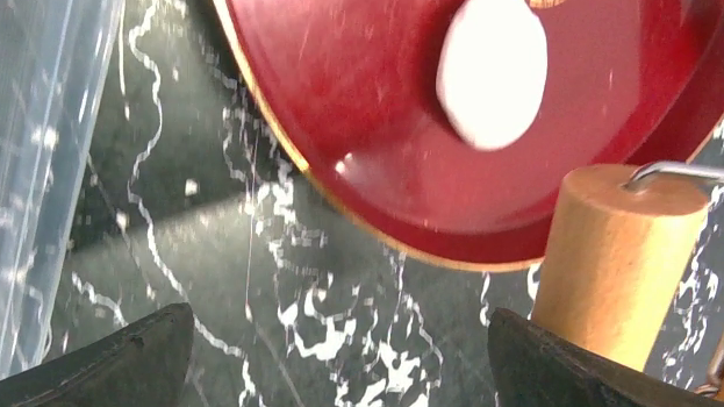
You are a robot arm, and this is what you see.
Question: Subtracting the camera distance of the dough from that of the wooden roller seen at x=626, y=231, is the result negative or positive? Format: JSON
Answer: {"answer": "negative"}

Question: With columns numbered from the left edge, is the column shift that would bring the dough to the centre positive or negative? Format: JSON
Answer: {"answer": "negative"}

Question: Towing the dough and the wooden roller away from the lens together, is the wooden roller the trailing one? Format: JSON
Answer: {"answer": "yes"}

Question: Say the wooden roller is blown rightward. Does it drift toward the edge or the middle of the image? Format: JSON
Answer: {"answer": "the edge"}

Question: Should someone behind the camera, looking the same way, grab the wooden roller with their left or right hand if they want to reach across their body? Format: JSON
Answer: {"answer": "left"}

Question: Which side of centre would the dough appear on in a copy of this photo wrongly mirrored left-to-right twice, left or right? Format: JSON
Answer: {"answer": "right"}

